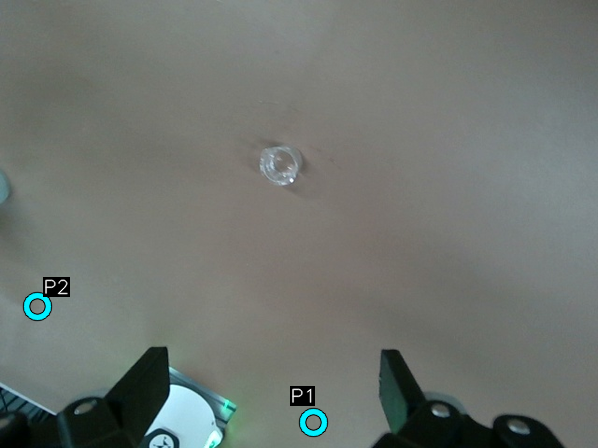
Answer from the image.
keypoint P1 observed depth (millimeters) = 664
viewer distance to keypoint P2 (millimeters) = 671
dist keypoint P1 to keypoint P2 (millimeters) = 558
